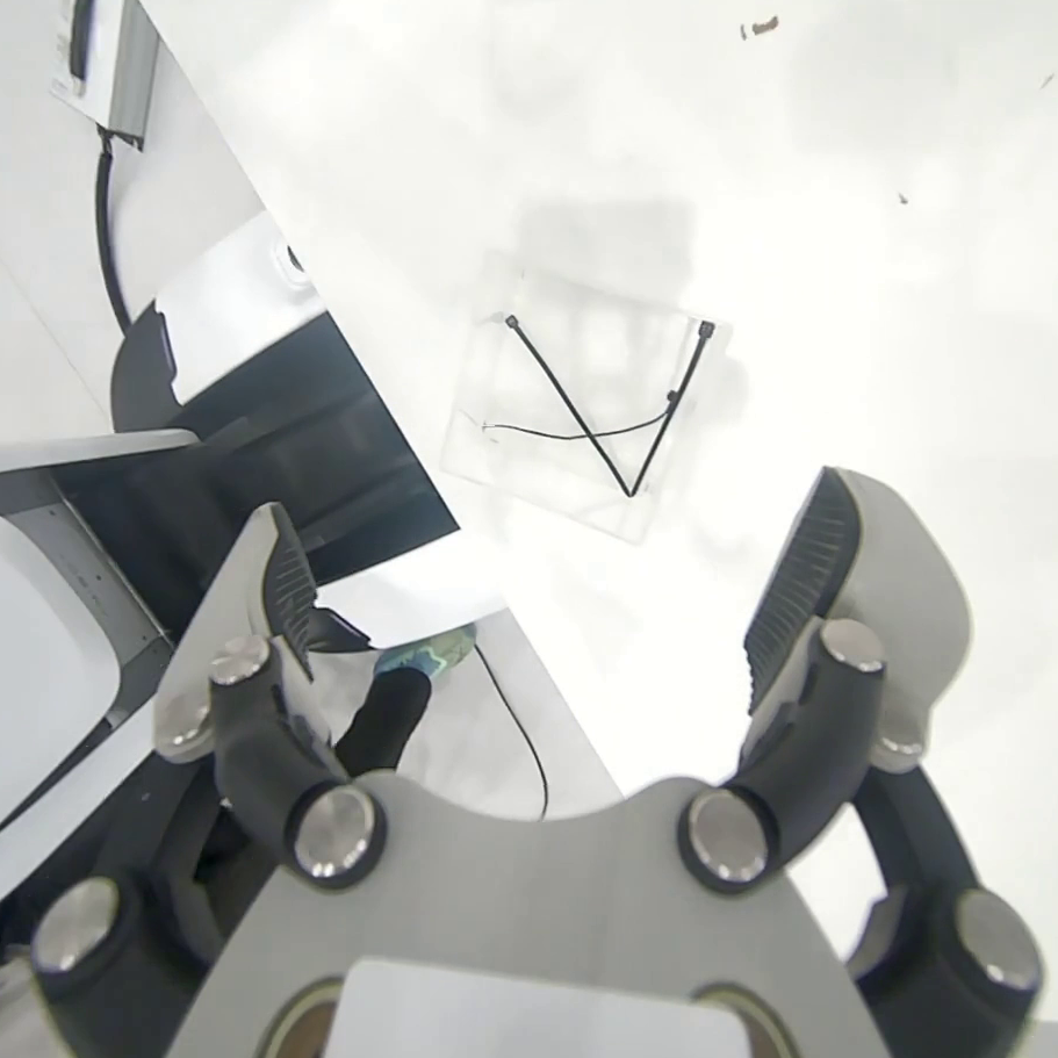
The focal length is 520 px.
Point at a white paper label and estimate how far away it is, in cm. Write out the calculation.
Pixel: (419, 1041)
Edges: (330, 1038), (746, 1038)
Apparent size = 746 - 330 = 416 px
Actual size ≈ 3.5 cm
Distance from the camera = focal length × actual size / apparent size = 520 × 3.5 / 416 = 4.4 cm
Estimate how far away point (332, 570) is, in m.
0.710
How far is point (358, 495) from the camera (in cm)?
69.2
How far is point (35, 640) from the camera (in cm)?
25.5
